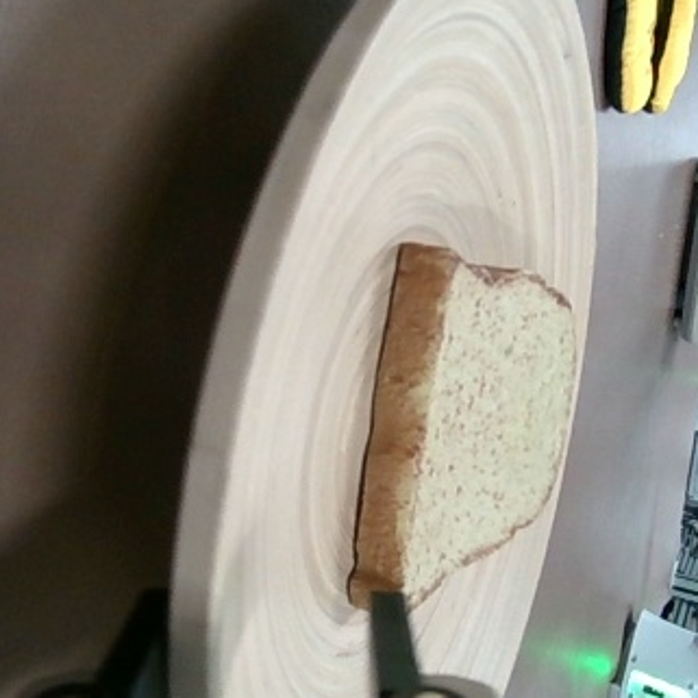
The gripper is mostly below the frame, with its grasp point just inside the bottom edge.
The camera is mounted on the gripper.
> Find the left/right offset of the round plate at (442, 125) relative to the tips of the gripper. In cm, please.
right by 4.5 centimetres
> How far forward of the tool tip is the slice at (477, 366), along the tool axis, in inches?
5.2 inches
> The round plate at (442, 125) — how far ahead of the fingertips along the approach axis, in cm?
10.2 centimetres
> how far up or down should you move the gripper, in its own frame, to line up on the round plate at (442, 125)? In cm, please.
up by 12.3 centimetres
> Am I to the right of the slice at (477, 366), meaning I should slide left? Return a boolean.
false
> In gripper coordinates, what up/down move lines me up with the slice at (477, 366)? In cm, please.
up by 4.6 centimetres
